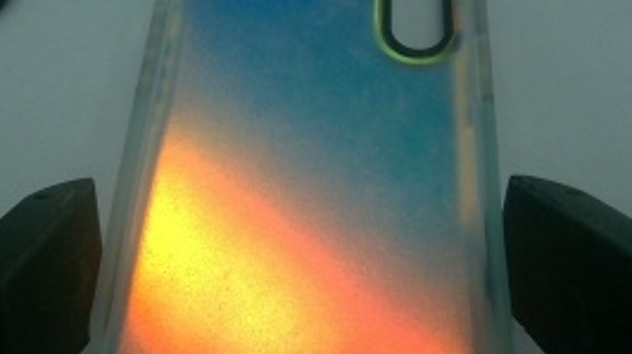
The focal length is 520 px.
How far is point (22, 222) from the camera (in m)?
0.075
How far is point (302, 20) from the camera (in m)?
0.109
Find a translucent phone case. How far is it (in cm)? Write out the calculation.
Position in the image: (295, 172)
Opposite edges: (115, 218), (497, 218)
Span in pixels = 497 - 115 = 382 px
Real span ≈ 6.7 cm
Depth = focal length · real span / span in pixels = 520 · 6.7 / 382 = 9.1 cm
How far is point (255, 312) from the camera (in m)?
0.084
